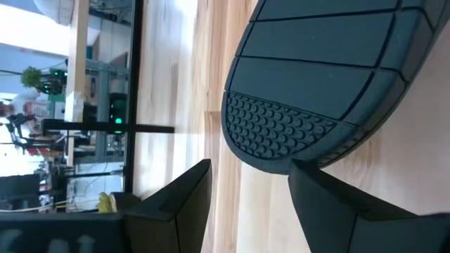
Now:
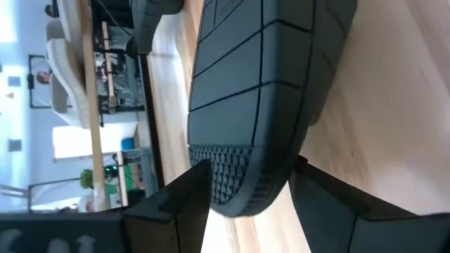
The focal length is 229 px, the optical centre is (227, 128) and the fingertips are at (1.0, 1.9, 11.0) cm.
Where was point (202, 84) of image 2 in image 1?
[268, 34]
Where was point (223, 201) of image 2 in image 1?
[268, 157]
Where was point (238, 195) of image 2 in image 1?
[294, 156]
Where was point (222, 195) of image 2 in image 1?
[269, 151]
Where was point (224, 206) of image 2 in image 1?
[266, 161]
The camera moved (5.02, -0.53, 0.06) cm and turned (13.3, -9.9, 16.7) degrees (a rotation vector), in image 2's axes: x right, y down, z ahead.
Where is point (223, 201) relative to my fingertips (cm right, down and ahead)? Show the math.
Same point in image 1: (268, 157)
Lens distortion: small
Corrected for the turn = (268, 157) rotated by (-13.3, 9.9, -16.7) degrees = (329, 195)
Shift in x = 329 - 223 = 106 px
Pixels from centre = 329 - 227 = 102 px
Depth = (focal length * move right - pixels from centre * move ahead) / shift = (229 * 5.02 - 102 * 0.06) / 106 = (1149.58 - 6.12) / 106 = 1143.46 / 106 = 10.8 cm
Right of the camera = (x - centre x) * depth / focal length = (223 - 227) * 10.8 / 229 = -0.2 cm
Down from the camera = (y - centre y) * depth / focal length = (201 - 128) * 10.8 / 229 = 3.4 cm
Offset = (right, down, depth) - fingertips = (-0.2, 3.4, 10.8) - (1.0, 1.9, 11.0) = (-1.2, 1.5, -0.2) cm
Between the fingers? maybe
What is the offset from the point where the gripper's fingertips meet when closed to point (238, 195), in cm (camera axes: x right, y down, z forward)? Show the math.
Same point in image 1: (294, 156)
Lens distortion: small
Corrected for the turn = (294, 156) rotated by (-13.3, 9.9, -16.7) degrees = (358, 186)
Shift in x = 358 - 238 = 120 px
Pixels from centre = 358 - 227 = 131 px
Depth = (focal length * move right - pixels from centre * move ahead) / shift = (229 * 5.02 - 131 * 0.06) / 120 = (1149.58 - 7.86) / 120 = 1141.72 / 120 = 9.5 cm
Right of the camera = (x - centre x) * depth / focal length = (238 - 227) * 9.5 / 229 = 0.5 cm
Down from the camera = (y - centre y) * depth / focal length = (195 - 128) * 9.5 / 229 = 2.8 cm
Offset = (right, down, depth) - fingertips = (0.5, 2.8, 9.5) - (1.0, 1.9, 11.0) = (-0.5, 0.9, -1.5) cm
Between the fingers? yes
